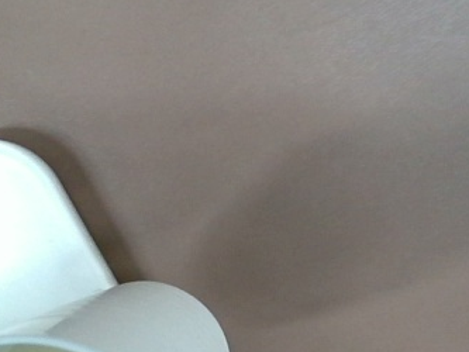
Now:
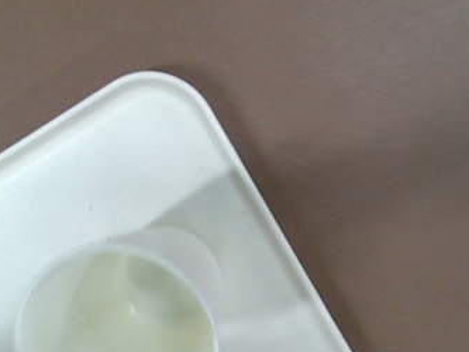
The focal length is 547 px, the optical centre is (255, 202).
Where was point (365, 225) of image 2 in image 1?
[223, 312]
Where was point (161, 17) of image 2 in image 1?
[3, 76]
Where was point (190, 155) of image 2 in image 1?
[33, 230]
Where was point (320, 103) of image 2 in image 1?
[177, 182]
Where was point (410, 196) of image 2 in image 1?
[271, 285]
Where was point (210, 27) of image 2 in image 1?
[58, 91]
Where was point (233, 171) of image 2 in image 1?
[79, 249]
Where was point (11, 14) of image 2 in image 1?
out of view
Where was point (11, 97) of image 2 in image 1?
out of view
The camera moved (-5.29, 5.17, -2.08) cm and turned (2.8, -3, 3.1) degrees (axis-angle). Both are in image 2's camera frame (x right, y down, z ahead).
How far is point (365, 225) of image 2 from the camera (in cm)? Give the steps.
Same point in image 1: (223, 312)
Lens distortion: small
With the camera's turn undone = (223, 312) rotated by (-2.8, 3, -3.1) degrees = (258, 341)
Shift in y = 341 - 225 = 116 px
Pixels from centre = 341 - 202 = 139 px
Depth = (focal length * move down - pixels from centre * move ahead) / shift = (547 * 5.17 - 139 * (-2.08)) / 116 = (2827.99 - (-289.12)) / 116 = 3117.11 / 116 = 26.9 cm
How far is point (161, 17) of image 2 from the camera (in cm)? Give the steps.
Same point in image 1: (3, 76)
Lens distortion: small
With the camera's turn undone = (3, 76) rotated by (-2.8, 3, -3.1) degrees = (34, 119)
Shift in x = 34 - 161 = -127 px
Pixels from centre = 34 - 255 = -221 px
Depth = (focal length * move right - pixels from centre * move ahead) / shift = (547 * (-5.29) - (-221) * (-2.08)) / (-127) = (-2893.63 - 459.68) / (-127) = -3353.31 / (-127) = 26.4 cm
